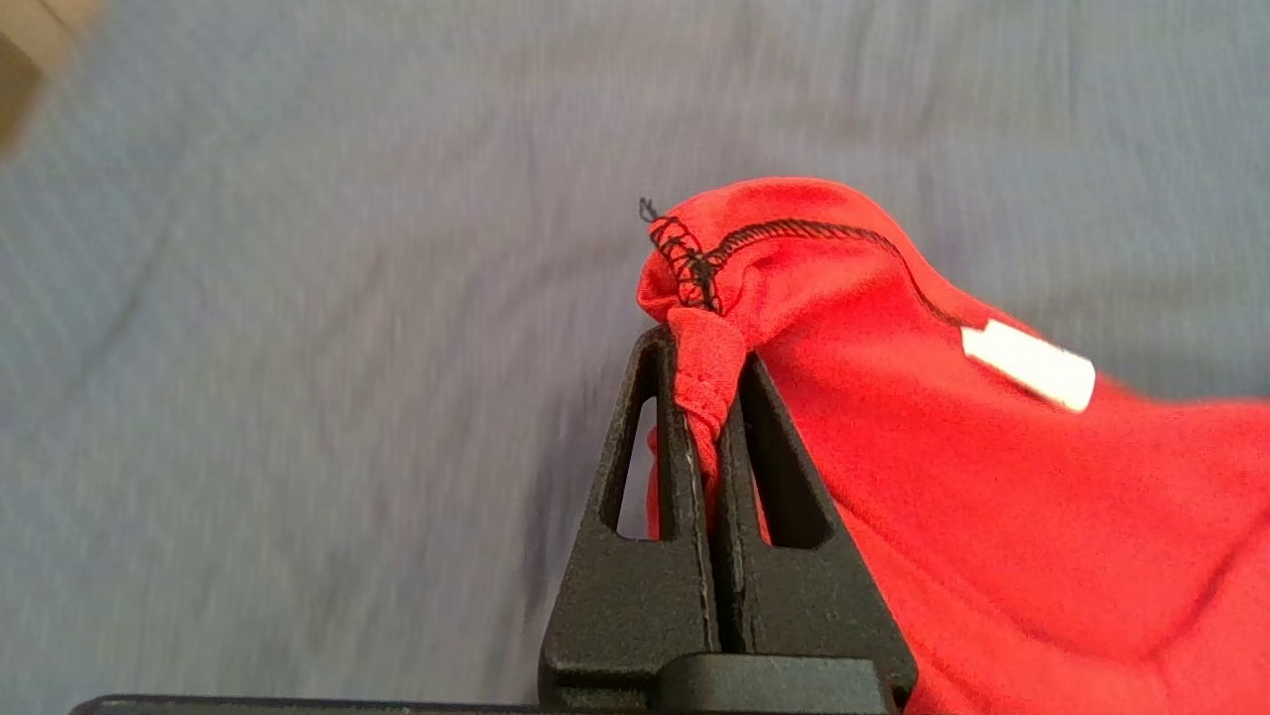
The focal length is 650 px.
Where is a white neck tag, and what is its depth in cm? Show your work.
Location: (1027, 365)
Endpoints: (961, 332), (1092, 390)
Span in pixels = sqrt((1092 - 961)**2 + (390 - 332)**2) = 143 px
True span ~ 3.3 cm
Distance = focal length * true span / span in pixels = 650 * 3.3 / 143 = 15.0 cm
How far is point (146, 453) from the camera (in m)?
0.15
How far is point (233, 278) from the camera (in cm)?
16.9
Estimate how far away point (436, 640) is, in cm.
13.9
